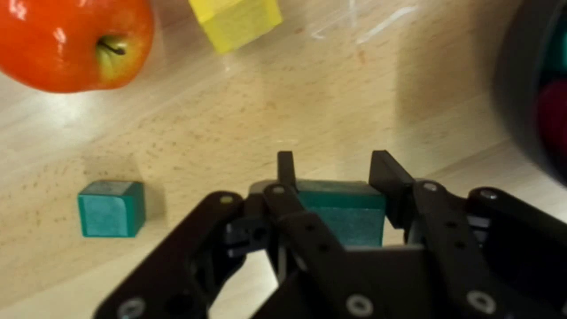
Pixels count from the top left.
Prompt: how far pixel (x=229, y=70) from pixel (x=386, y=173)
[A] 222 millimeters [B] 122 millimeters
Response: [B]

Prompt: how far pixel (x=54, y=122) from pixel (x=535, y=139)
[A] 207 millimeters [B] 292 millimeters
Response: [B]

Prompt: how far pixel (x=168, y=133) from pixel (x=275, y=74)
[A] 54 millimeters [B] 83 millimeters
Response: [B]

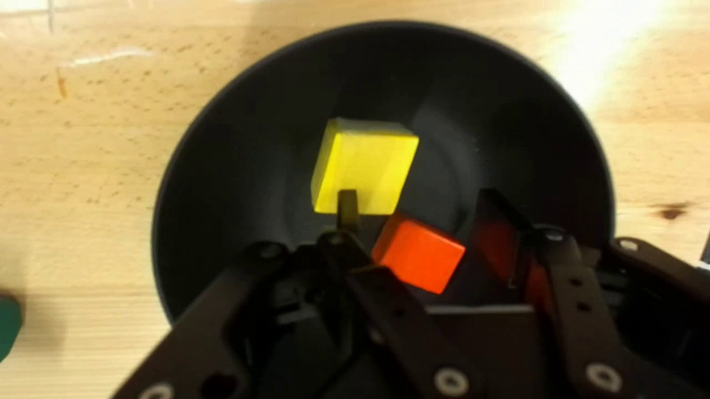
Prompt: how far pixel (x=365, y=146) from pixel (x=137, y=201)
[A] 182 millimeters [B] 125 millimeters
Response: [B]

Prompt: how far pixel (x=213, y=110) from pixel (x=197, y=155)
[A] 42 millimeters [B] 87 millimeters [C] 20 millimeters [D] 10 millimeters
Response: [C]

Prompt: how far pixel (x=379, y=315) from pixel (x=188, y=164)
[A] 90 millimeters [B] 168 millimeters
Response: [A]

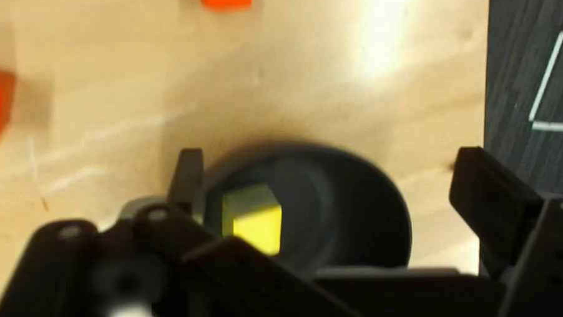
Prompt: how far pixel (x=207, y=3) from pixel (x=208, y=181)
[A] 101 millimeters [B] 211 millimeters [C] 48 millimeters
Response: [A]

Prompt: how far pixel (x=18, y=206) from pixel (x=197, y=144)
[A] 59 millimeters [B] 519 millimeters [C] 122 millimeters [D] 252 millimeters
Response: [C]

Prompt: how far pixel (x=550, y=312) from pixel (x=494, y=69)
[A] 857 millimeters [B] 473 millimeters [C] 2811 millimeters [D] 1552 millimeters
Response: [D]

